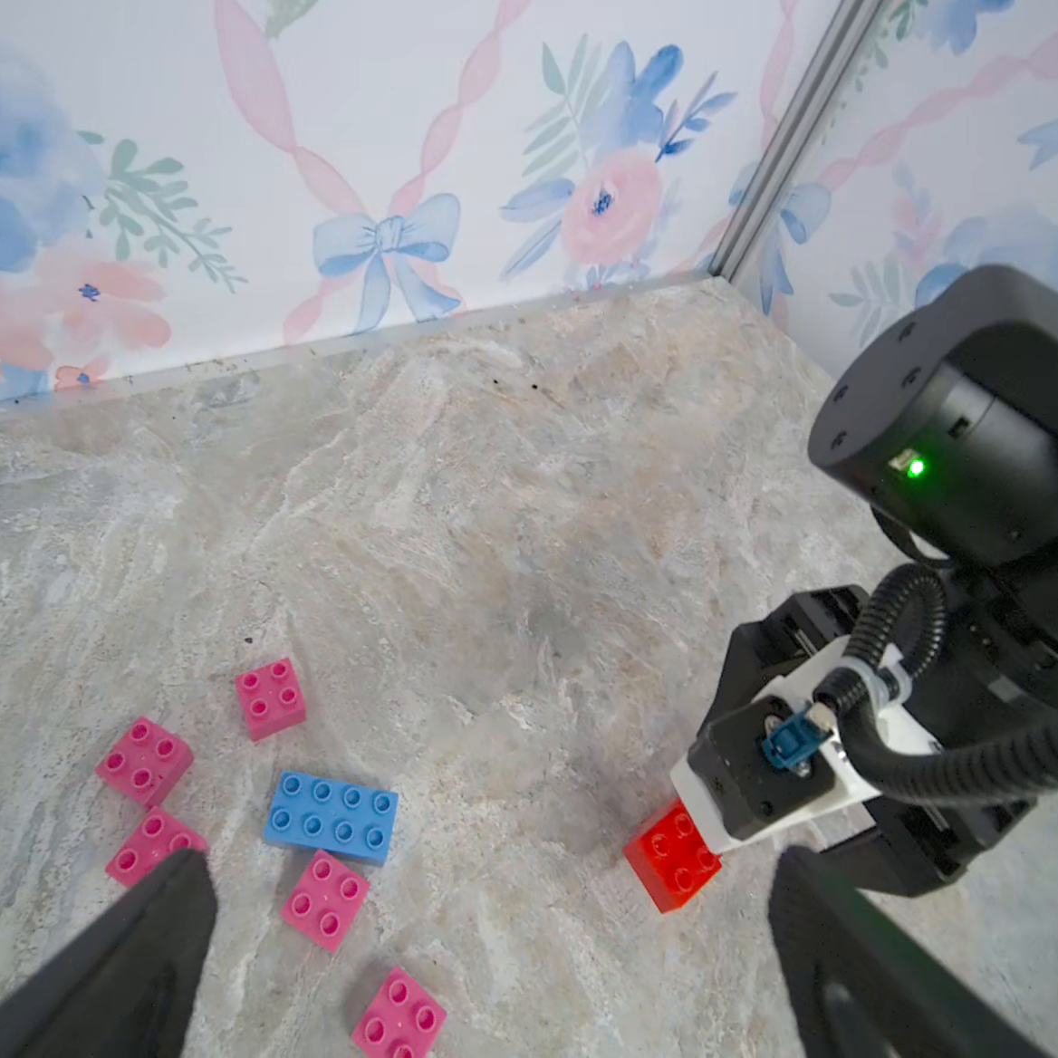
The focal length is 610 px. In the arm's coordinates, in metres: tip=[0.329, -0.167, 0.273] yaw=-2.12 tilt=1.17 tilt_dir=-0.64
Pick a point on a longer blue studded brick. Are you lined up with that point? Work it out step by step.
Longer blue studded brick: at (331, 815)
Going straight down, the gripper lands at: (383, 993)
Offset right in the image ≈ -0.035 m
Offset up in the image ≈ 0.070 m
Image right, in the arm's axes = (cos(yaw), sin(yaw)) = (cos(-2.12), sin(-2.12)) = (-0.522, -0.853)
Image up, in the arm's axes = (-sin(yaw), cos(yaw)) = (0.853, -0.522)
Move = offset right × image right + offset up × image up = -0.035 × (-0.522, -0.853) + 0.070 × (0.853, -0.522) = (0.078, -0.007) m
New position = tip + move = (0.329, -0.167) + (0.078, -0.007) = (0.407, -0.174) m
Length of the move = √(0.078² + (-0.007)²) = 0.078 m
Lined up (within 0.02 m)? 0.078 ≥ 0.02, so no
